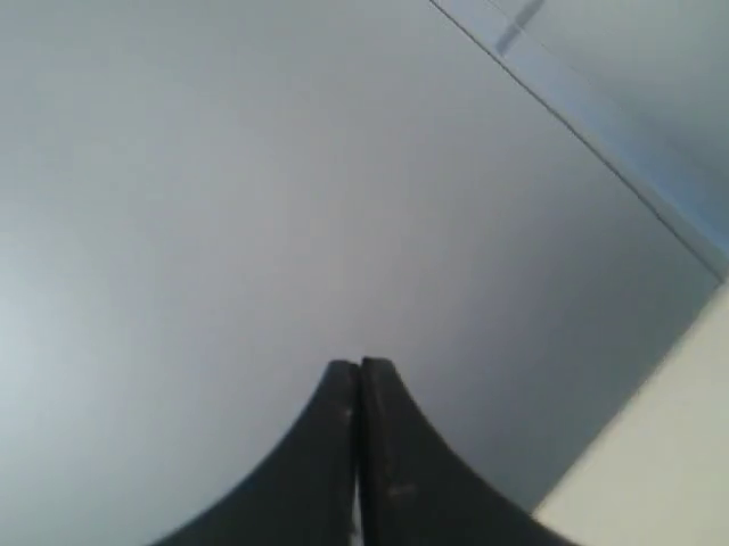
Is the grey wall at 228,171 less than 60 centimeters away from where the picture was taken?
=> Nope.
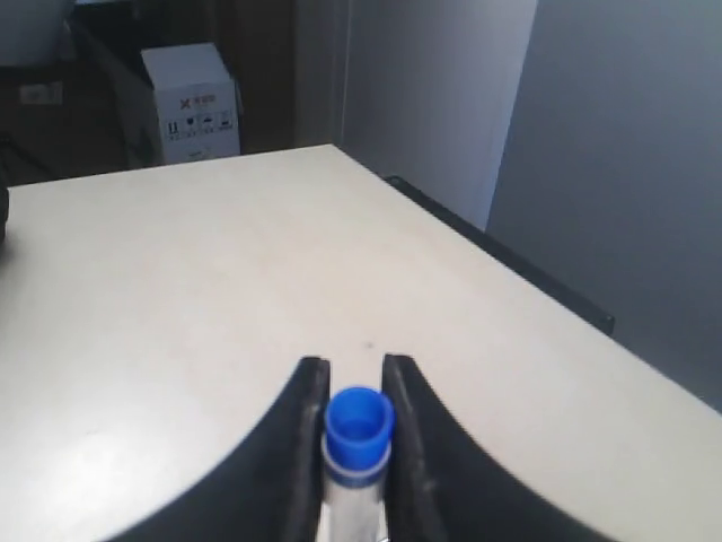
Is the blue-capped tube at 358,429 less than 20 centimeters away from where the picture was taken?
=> Yep.
